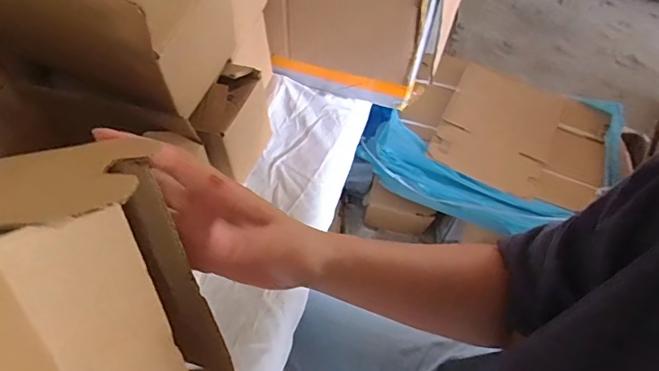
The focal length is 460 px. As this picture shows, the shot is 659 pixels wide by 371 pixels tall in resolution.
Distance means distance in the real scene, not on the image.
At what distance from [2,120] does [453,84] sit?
83.1cm

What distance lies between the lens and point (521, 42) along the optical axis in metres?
1.73

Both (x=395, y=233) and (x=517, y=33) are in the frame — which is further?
(x=517, y=33)

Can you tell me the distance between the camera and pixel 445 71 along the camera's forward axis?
101.2 cm

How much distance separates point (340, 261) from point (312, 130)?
330 mm

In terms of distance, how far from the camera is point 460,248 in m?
0.39

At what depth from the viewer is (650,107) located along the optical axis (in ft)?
4.97

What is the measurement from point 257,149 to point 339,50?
0.28 metres

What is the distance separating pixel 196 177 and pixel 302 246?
7.5cm

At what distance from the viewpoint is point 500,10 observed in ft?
5.91

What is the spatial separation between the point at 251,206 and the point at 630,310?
212mm

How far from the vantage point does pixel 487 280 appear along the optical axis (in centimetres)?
37.3

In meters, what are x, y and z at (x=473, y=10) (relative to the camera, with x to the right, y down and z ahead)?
(0.585, -0.713, 1.890)

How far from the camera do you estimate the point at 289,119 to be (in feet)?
2.04

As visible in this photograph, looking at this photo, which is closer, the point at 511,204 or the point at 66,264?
the point at 66,264

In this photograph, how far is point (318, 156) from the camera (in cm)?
60.1

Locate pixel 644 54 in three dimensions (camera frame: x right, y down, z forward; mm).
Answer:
(1140, -476, 1684)

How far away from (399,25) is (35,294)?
458 millimetres

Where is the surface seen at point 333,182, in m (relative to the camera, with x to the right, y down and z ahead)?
(0.005, -0.004, 0.601)

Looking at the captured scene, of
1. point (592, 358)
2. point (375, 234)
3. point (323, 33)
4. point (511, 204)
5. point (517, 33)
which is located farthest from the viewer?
point (517, 33)

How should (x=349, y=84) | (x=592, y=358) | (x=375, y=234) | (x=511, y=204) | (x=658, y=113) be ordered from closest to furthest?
(x=592, y=358), (x=349, y=84), (x=511, y=204), (x=375, y=234), (x=658, y=113)

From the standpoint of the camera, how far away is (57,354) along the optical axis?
0.20m

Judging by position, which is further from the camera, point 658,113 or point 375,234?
point 658,113
